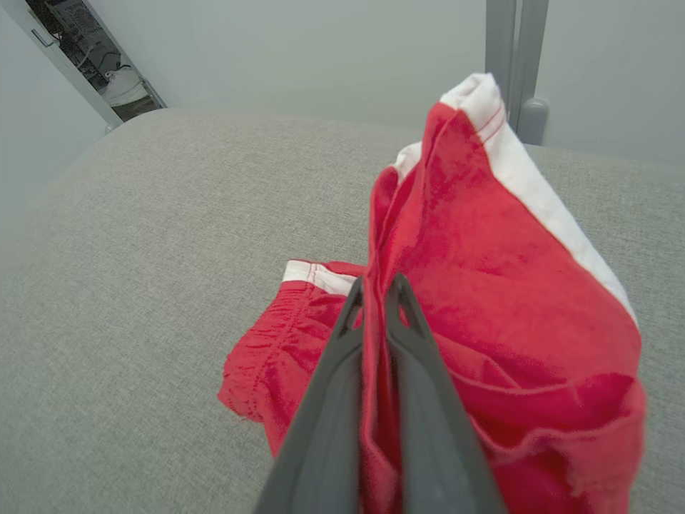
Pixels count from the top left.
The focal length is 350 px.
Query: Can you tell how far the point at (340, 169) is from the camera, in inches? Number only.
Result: 13.0
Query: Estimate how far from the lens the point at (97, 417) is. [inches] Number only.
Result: 9.8
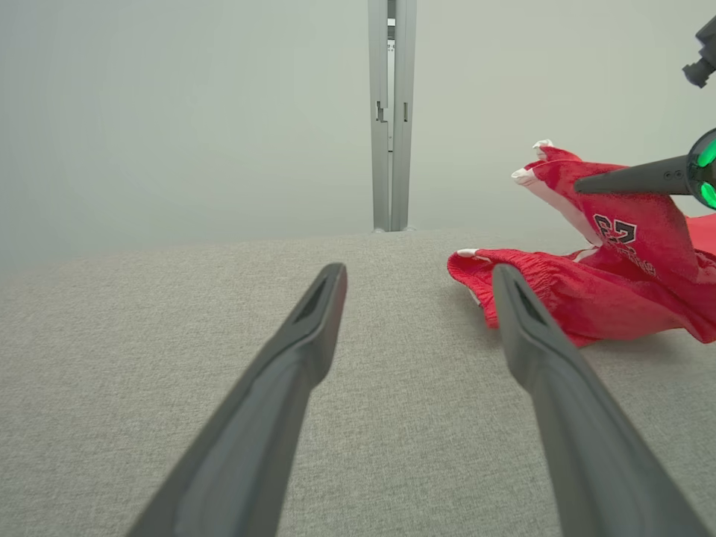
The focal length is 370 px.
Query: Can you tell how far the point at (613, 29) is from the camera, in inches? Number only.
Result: 24.4
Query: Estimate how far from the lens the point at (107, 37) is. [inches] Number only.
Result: 23.8
